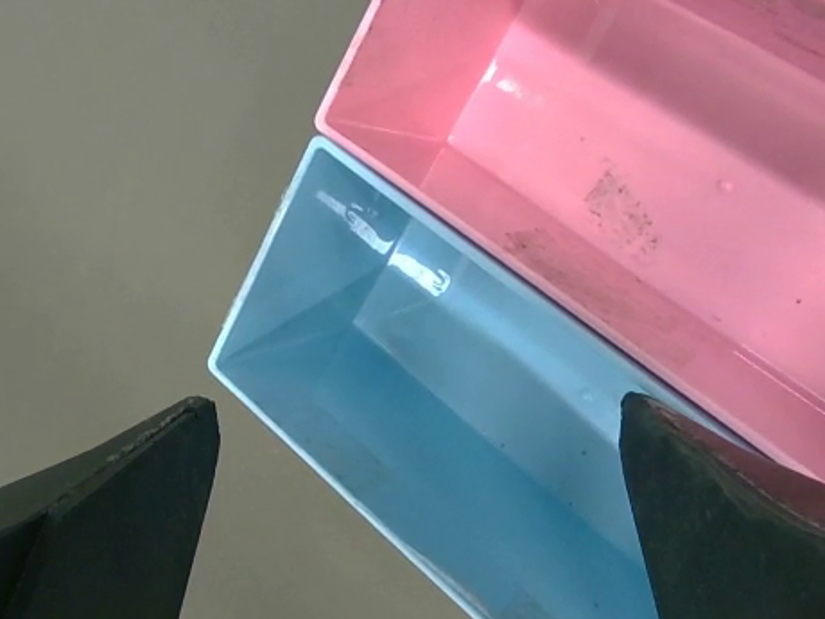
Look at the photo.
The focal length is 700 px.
Q1. Which of the pink bin at (718, 151) and the end light blue bin at (431, 384) has the smaller distance to the fingertips?
A1. The end light blue bin is nearest.

